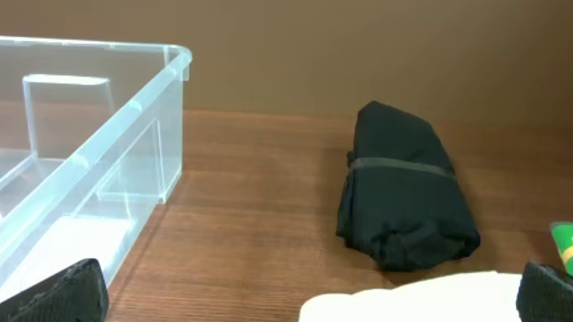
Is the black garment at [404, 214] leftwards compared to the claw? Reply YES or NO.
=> NO
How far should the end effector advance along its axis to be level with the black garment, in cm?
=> About 22.0 centimeters
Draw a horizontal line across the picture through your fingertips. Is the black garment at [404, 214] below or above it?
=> Above
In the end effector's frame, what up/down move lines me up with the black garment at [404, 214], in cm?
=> 14.3 centimeters down
